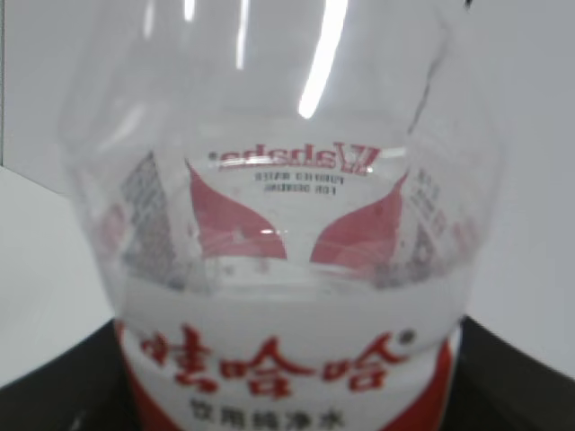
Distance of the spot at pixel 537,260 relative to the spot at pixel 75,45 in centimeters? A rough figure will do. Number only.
42

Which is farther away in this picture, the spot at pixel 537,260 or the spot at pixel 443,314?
spot at pixel 537,260

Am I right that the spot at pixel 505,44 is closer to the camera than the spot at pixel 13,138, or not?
yes

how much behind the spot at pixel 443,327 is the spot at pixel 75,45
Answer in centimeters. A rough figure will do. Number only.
31

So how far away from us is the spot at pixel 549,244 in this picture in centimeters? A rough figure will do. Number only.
33

